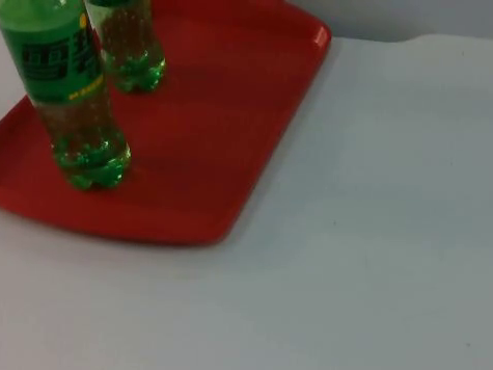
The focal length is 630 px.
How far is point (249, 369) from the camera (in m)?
0.442
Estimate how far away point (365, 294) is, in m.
0.486
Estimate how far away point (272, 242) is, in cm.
52.0
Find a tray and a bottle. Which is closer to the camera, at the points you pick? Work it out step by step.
Tray: at (245, 57), depth ~ 69.2 cm
Bottle: at (49, 38), depth ~ 44.4 cm
Comparison: 44.4 < 69.2
Closer to the camera: bottle
